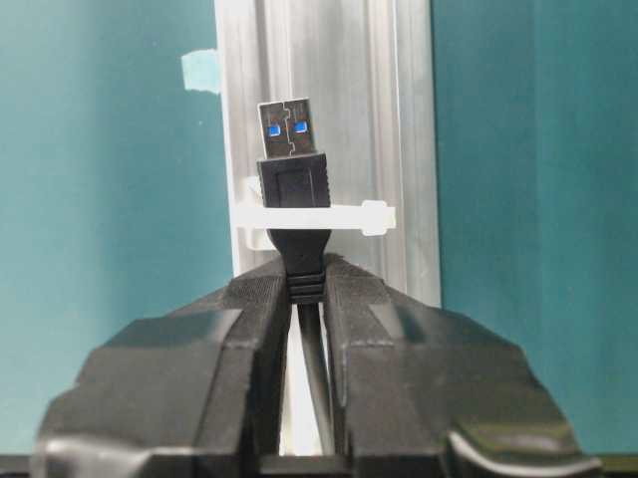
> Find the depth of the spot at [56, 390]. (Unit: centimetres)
20.2
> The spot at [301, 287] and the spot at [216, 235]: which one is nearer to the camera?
spot at [301, 287]
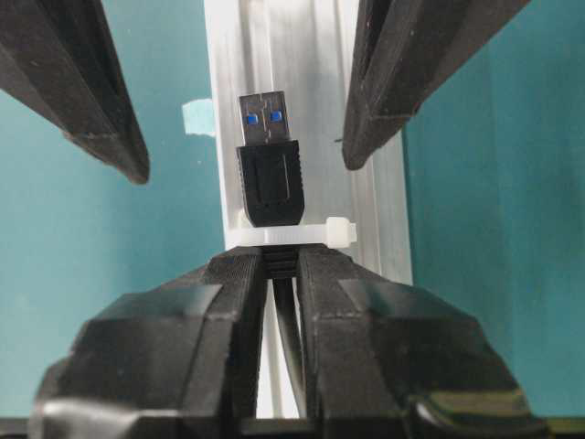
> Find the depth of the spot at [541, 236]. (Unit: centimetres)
22.3
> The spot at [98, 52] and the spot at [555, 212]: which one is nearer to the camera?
spot at [98, 52]
